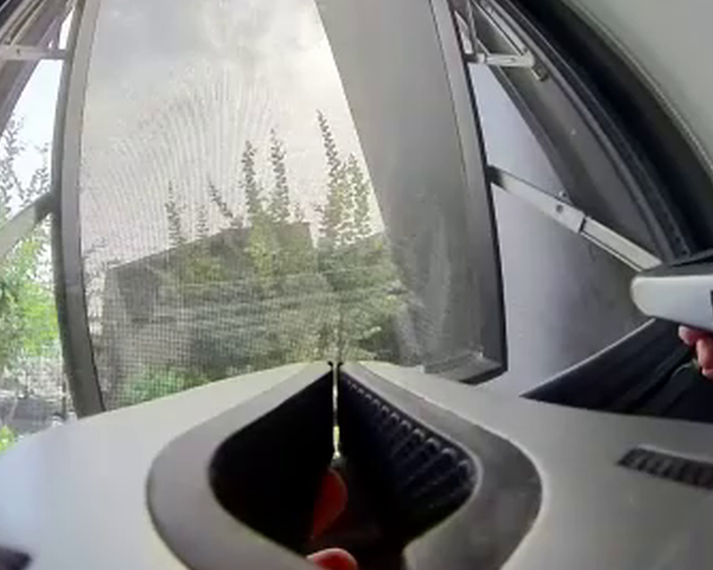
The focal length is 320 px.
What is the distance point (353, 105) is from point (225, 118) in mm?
210

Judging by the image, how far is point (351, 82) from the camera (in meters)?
0.466

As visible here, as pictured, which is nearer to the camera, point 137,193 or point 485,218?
point 137,193

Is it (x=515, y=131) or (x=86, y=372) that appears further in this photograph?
(x=515, y=131)

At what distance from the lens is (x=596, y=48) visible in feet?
0.962

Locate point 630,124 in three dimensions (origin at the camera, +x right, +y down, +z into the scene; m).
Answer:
(0.330, -0.169, 0.284)

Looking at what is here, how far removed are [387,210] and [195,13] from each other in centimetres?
46.3

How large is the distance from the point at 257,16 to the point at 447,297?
593 mm

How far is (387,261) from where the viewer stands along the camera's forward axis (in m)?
0.529

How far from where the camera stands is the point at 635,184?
0.279 m

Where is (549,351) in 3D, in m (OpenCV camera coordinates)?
(0.357, 0.136, 0.569)

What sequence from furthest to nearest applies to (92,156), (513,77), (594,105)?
(513,77) > (92,156) > (594,105)

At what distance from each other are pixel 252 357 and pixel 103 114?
42.7 cm

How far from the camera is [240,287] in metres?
0.458

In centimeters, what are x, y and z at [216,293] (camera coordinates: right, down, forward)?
(-20.0, 1.8, 44.8)

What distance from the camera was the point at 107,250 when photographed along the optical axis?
15.10 inches

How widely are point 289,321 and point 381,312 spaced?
0.488ft

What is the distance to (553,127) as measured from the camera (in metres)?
0.388

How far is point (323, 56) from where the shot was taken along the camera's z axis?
1.456ft

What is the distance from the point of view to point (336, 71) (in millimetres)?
455

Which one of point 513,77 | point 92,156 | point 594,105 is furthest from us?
point 513,77

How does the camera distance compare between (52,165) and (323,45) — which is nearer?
(52,165)

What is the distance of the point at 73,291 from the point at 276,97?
0.414 meters
